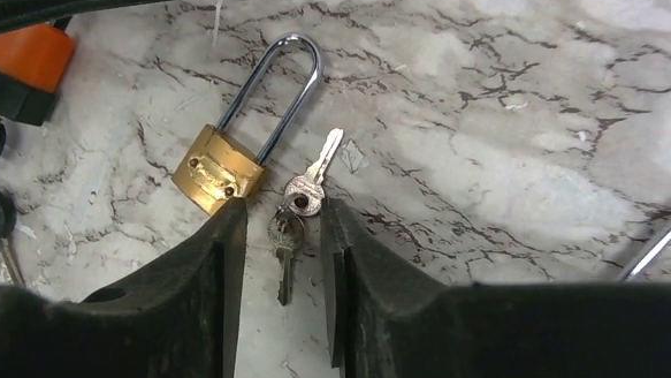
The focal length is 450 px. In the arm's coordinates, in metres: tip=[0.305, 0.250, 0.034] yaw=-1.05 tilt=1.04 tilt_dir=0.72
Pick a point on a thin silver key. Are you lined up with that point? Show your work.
Thin silver key: pixel (286, 228)
Going straight down, the gripper lands at: (298, 206)
Gap right in the picture ≈ -0.004 m
Gap up in the picture ≈ -0.008 m
Picture right, in the arm's axes = (cos(yaw), sin(yaw)) = (cos(-1.05), sin(-1.05)) = (0.498, -0.867)
Picture up, in the arm's axes = (-sin(yaw), cos(yaw)) = (0.867, 0.498)
Move = gap right · picture right + gap up · picture up = -0.004 · (0.498, -0.867) + (-0.008) · (0.867, 0.498) = (-0.009, -0.001) m
Goal = tip + move = (0.305, 0.250) + (-0.009, -0.001) = (0.296, 0.249) m
Length of the move = √((-0.009)² + (-0.001)²) = 0.009 m
Lined up (within 0.02 m)? 0.009 < 0.02, so yes
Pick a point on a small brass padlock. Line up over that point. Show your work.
Small brass padlock: pixel (219, 171)
Going straight down, the gripper lands at: (298, 206)
Gap right in the picture ≈ -0.026 m
Gap up in the picture ≈ 0.013 m
Picture right, in the arm's axes = (cos(yaw), sin(yaw)) = (cos(-1.05), sin(-1.05)) = (0.498, -0.867)
Picture up, in the arm's axes = (-sin(yaw), cos(yaw)) = (0.867, 0.498)
Move = gap right · picture right + gap up · picture up = -0.026 · (0.498, -0.867) + 0.013 · (0.867, 0.498) = (-0.002, 0.029) m
Goal = tip + move = (0.305, 0.250) + (-0.002, 0.029) = (0.303, 0.279) m
Length of the move = √((-0.002)² + 0.029²) = 0.029 m
Lined up before the move (within 0.02 m)? 0.029 ≥ 0.02, so no
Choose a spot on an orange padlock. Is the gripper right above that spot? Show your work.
Orange padlock: pixel (9, 73)
Going straight down, the gripper lands at: (298, 206)
Gap right in the picture ≈ -0.118 m
Gap up in the picture ≈ 0.055 m
Picture right, in the arm's axes = (cos(yaw), sin(yaw)) = (cos(-1.05), sin(-1.05)) = (0.498, -0.867)
Picture up, in the arm's axes = (-sin(yaw), cos(yaw)) = (0.867, 0.498)
Move = gap right · picture right + gap up · picture up = -0.118 · (0.498, -0.867) + 0.055 · (0.867, 0.498) = (-0.011, 0.130) m
Goal = tip + move = (0.305, 0.250) + (-0.011, 0.130) = (0.294, 0.380) m
Length of the move = √((-0.011)² + 0.130²) = 0.130 m
Lined up (within 0.02 m)? 0.130 ≥ 0.02, so no
